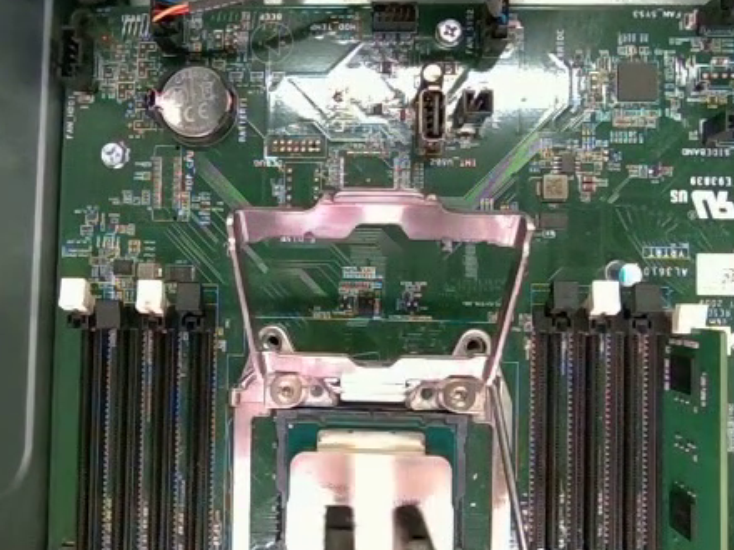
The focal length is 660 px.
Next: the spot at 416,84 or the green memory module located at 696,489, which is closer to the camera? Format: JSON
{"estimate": "green memory module located at 696,489"}

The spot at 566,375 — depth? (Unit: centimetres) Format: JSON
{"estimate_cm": 18}

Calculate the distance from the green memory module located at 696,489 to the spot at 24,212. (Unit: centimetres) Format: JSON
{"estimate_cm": 18}

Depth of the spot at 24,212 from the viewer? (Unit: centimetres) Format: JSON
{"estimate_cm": 17}

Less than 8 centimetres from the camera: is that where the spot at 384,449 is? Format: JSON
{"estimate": false}

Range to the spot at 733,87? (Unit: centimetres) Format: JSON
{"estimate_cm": 19}

